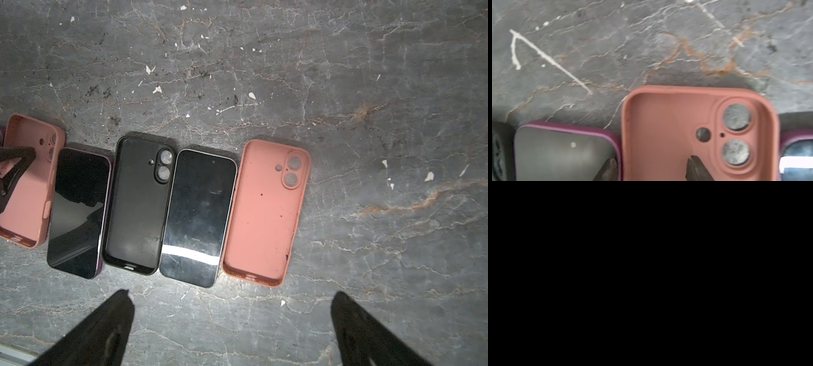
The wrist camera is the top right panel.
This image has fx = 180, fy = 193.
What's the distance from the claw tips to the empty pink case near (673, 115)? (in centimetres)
3.0
